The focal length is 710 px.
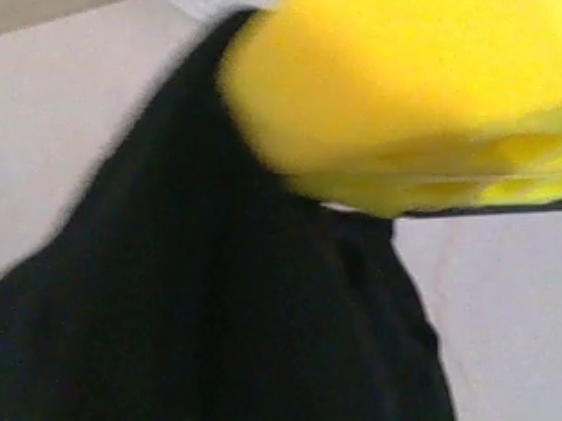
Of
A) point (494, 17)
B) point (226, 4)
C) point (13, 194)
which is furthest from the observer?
point (226, 4)

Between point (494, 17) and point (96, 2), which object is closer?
point (494, 17)

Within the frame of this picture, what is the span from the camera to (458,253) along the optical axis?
1.711 ft

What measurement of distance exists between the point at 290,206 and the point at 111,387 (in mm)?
37

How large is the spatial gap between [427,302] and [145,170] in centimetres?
40.9

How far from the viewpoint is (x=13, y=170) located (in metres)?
0.515

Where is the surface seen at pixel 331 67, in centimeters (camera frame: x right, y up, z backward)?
(0.6, 1.5, -7.8)

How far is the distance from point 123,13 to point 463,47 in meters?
0.650

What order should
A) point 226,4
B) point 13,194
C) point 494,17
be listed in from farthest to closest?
point 226,4 > point 13,194 > point 494,17

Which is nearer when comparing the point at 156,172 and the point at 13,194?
the point at 156,172

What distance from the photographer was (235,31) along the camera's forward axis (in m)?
0.091

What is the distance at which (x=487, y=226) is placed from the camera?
548mm

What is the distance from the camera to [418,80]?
74mm

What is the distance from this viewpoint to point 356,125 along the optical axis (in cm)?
7.8

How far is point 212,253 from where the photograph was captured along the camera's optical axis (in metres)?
0.103

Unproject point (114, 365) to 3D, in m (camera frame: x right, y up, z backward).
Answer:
(-0.024, -0.022, -0.101)

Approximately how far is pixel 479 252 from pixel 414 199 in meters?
0.448

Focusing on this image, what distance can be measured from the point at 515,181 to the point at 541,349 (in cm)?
40.9

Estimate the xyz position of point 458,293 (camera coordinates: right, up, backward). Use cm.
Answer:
(12.5, -5.9, -49.3)

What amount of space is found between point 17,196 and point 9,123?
7.8 cm

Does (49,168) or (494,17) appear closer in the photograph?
(494,17)

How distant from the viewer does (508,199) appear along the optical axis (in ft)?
0.345

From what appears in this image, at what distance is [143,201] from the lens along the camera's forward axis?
0.097 m
